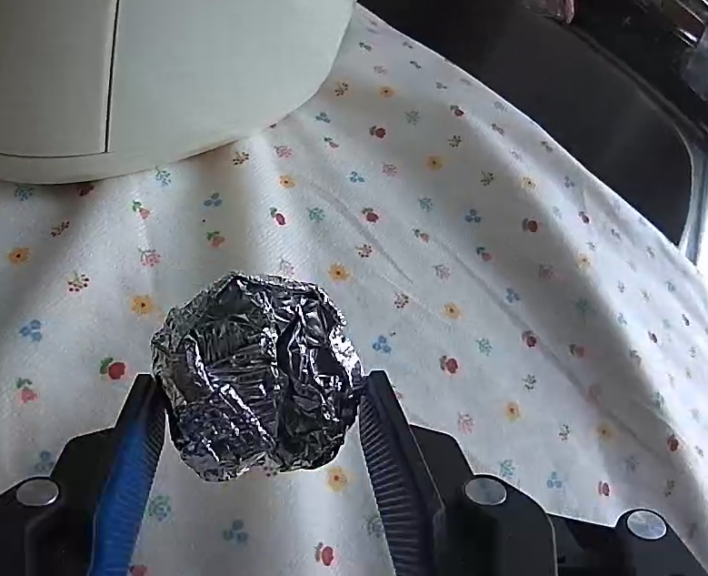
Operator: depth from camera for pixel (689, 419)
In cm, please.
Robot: Roughly 23 cm.
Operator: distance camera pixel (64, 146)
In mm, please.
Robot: The depth is 160 mm.
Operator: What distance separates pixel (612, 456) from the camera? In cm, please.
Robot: About 21 cm.
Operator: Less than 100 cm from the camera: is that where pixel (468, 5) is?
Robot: Yes.
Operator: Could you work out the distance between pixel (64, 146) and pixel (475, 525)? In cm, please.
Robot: About 16 cm.
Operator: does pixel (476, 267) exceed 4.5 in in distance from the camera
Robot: Yes.
